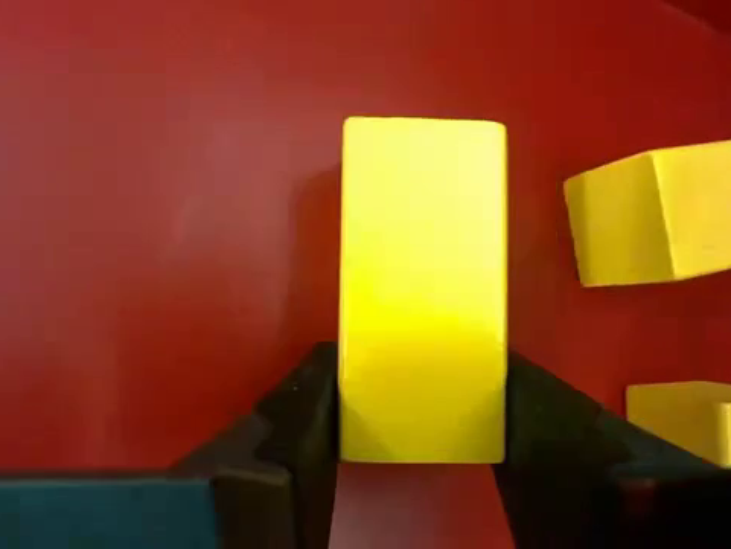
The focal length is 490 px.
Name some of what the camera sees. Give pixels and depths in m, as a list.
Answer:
- upright yellow block [424, 282]: 0.088 m
- red bin floor [102, 229]: 0.104 m

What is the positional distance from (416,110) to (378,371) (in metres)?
0.071

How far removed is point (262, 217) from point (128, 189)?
29mm

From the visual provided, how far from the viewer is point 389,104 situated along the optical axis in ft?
0.406

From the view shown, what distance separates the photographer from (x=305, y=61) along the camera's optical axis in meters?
0.118

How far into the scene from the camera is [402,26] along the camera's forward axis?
0.412 feet

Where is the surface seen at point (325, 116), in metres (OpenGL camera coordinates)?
(-0.010, 0.038, -0.119)

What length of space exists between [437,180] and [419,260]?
0.048 feet

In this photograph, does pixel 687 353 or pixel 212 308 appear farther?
pixel 687 353

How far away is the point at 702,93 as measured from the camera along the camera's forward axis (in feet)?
0.500

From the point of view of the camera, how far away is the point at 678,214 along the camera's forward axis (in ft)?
0.370

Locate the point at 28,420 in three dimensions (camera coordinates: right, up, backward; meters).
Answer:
(-0.068, -0.029, -0.098)

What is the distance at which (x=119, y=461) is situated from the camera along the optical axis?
4.05 inches

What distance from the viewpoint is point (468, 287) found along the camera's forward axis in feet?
0.290

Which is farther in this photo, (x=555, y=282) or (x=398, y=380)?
(x=555, y=282)

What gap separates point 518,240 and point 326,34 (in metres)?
0.072

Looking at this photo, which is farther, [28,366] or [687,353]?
[687,353]

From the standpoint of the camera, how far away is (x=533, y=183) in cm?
13.4
